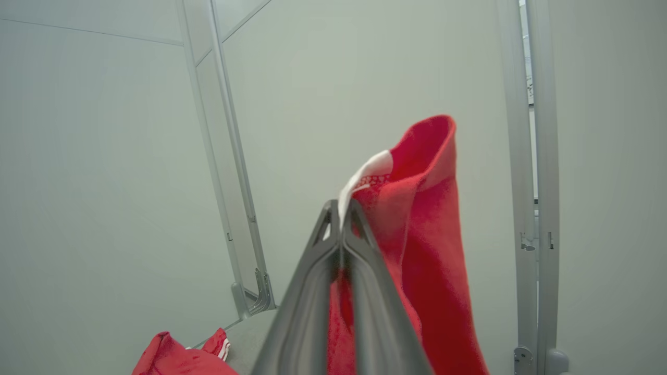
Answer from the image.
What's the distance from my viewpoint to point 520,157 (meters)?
0.464 metres
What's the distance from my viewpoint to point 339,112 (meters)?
0.687 metres
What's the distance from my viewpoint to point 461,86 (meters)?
0.499 metres
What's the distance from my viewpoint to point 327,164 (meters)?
0.755 metres
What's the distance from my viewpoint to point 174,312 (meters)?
0.926 metres
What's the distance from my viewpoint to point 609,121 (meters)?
0.380 metres
